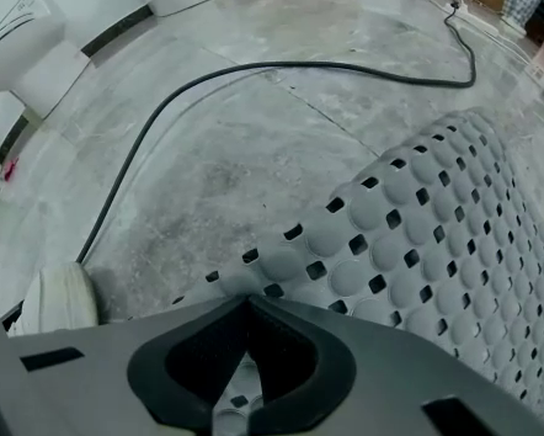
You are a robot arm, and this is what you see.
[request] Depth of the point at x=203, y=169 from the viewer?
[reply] 6.2 in
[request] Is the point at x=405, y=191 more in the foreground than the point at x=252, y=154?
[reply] Yes
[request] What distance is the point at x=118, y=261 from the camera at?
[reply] 5.4 in
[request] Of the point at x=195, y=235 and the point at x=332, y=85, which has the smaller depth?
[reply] The point at x=195, y=235
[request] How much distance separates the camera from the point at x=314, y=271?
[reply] 4.4 in
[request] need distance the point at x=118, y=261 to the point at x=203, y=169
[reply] 4.7 in
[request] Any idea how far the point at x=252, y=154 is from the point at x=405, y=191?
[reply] 4.8 in
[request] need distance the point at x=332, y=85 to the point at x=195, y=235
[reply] 8.2 in
